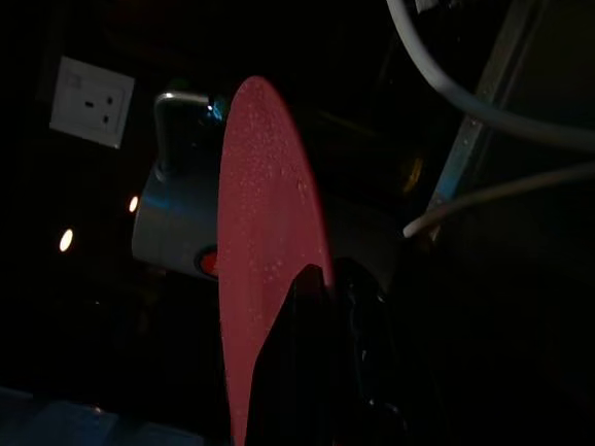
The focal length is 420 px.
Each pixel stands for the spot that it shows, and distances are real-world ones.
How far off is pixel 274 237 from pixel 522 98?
306 millimetres

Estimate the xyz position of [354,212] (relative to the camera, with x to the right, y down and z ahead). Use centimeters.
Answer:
(5.7, -1.1, 41.8)

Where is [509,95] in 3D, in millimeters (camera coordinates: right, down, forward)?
(191, -115, 373)

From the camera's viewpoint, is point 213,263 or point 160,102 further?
point 213,263

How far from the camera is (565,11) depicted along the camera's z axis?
35.6 cm

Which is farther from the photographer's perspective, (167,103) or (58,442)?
(58,442)

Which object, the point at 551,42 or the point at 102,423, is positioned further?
the point at 102,423

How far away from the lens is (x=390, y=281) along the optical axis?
396 mm

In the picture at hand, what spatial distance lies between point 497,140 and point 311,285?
1.147ft

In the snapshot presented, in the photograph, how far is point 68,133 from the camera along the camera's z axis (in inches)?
18.84

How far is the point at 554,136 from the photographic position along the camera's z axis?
22.3 centimetres

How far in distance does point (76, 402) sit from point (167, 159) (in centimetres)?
33.0

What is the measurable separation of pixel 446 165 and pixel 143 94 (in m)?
0.340

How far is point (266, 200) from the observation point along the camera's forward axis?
189 millimetres

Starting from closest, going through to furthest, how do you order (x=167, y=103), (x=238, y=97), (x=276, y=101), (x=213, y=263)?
(x=276, y=101) → (x=238, y=97) → (x=167, y=103) → (x=213, y=263)

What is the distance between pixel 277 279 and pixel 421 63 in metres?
0.179

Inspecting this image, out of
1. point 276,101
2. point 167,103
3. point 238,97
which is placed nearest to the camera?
point 276,101

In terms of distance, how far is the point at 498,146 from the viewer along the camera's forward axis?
14.88 inches

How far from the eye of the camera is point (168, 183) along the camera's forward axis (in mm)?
373

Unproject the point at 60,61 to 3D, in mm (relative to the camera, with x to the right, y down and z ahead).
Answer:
(-266, -181, 463)

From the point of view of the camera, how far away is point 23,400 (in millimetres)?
467

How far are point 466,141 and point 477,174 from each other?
0.108 ft

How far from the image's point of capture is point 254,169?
0.193 m
